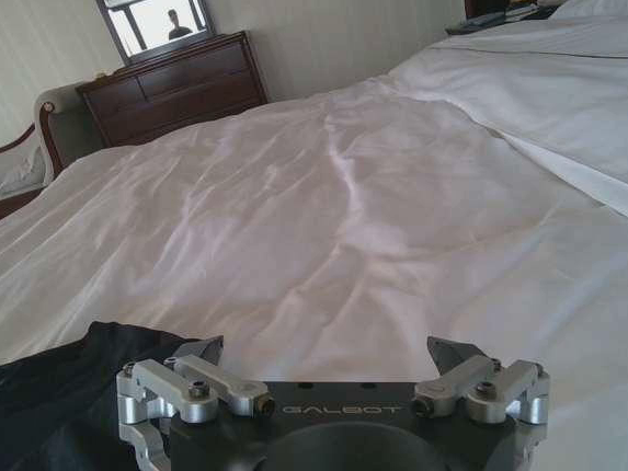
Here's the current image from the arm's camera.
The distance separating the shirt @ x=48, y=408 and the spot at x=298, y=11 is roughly 324.7 cm.
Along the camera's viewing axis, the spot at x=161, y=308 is 47.9 cm out.
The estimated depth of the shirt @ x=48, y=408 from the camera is 37.0 cm.
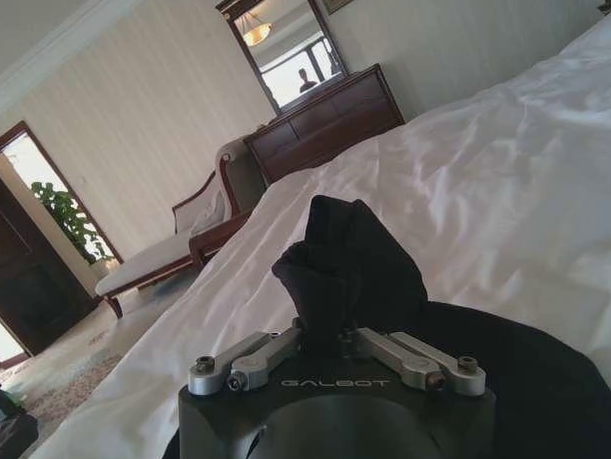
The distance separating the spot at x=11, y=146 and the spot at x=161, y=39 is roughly 222.2 cm.
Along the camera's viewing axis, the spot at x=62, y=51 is 352.9 cm out.
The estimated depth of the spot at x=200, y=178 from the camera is 377.7 cm.
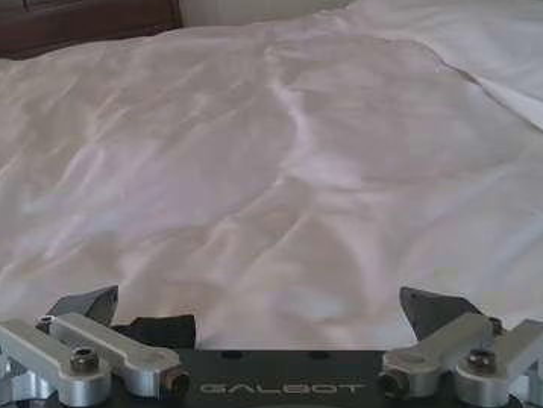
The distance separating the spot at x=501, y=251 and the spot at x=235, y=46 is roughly 99.6 cm.
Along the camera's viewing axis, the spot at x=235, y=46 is 129.7 cm out.
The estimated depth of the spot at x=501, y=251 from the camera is 40.6 cm.
